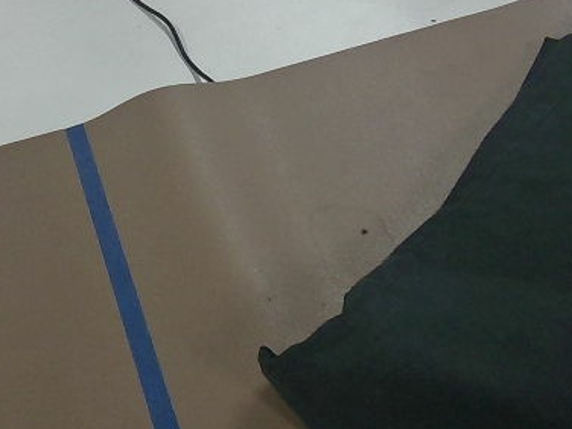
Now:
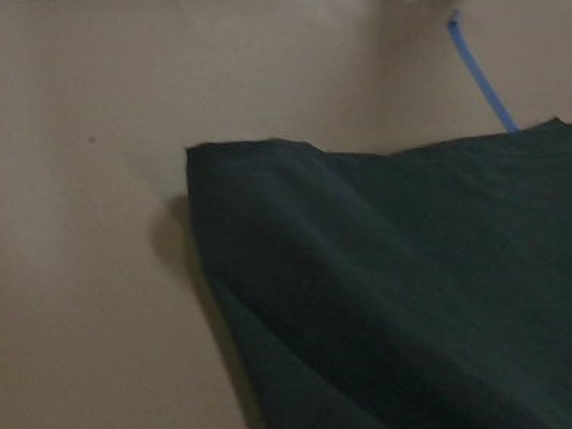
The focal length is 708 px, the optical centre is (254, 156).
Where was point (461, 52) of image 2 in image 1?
out of view
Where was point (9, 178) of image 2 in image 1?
[291, 290]
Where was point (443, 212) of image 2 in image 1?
out of view
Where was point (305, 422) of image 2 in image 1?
out of view
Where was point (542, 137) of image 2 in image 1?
out of view
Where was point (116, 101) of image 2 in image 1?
[375, 179]
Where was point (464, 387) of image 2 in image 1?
out of view
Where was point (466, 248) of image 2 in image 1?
out of view
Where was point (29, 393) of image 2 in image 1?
out of view
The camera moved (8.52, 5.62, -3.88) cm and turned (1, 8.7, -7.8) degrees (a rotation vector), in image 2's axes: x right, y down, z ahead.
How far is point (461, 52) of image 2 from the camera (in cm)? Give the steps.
In image 1: out of view, so can't triangulate
Depth ≈ 51.4 cm
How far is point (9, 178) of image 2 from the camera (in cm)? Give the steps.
In image 1: (291, 290)
Lens distortion: small
With the camera's turn undone = (291, 290) rotated by (-1, -8.7, 7.8) degrees = (164, 300)
Parallax in x = 164 - 9 = 155 px
Pixels from centre = 164 - 254 = -90 px
Depth = (focal length · move right - pixels from centre · move ahead) / parallax = (708 · 8.52 - (-90) · (-3.88)) / 155 = (6032.16 - 349.2) / 155 = 5682.96 / 155 = 36.7 cm
